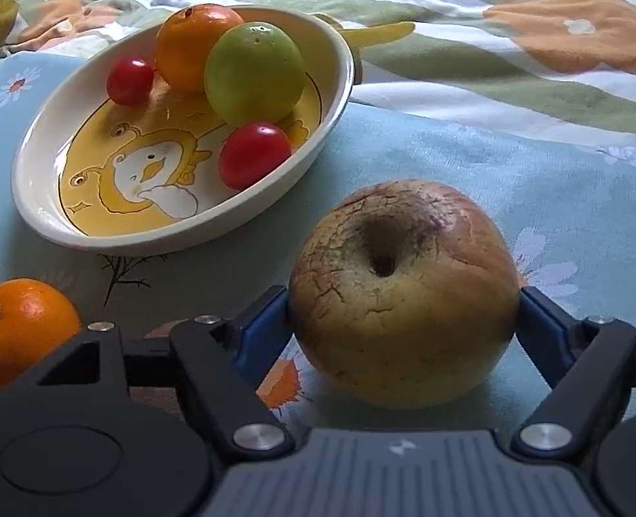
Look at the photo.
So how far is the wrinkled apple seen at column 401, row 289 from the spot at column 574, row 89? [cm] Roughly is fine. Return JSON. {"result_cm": 52}
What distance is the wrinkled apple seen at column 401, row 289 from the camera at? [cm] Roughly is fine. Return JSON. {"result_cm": 11}
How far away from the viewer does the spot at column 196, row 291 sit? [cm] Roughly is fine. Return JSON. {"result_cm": 21}
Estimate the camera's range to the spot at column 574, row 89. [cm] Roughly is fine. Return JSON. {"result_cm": 50}
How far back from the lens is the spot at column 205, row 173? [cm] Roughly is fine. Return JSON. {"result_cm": 24}
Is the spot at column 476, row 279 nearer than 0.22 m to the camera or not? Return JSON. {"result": true}
